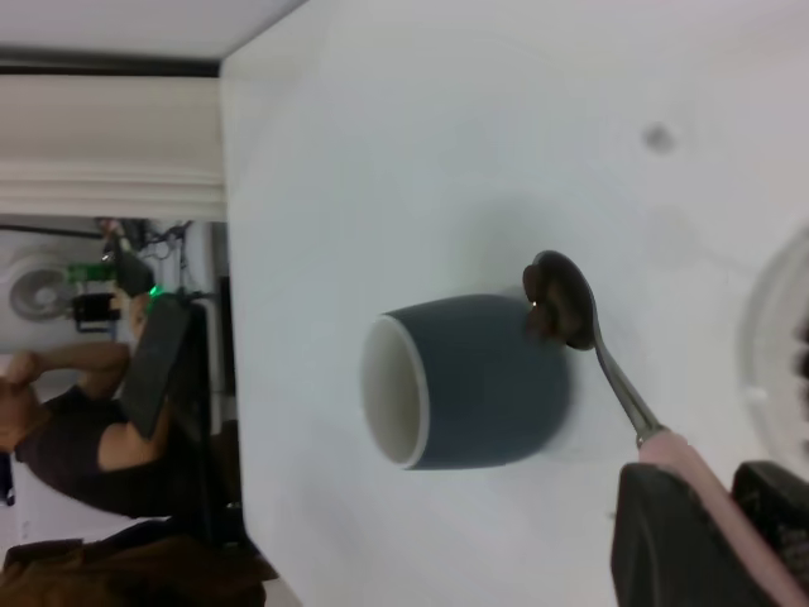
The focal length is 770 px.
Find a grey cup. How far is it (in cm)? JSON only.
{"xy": [464, 391], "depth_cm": 36.2}
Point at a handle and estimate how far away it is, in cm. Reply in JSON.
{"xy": [779, 587], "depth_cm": 11.1}
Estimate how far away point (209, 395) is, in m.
1.498
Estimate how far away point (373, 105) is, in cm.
57.8
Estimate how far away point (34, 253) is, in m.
3.304
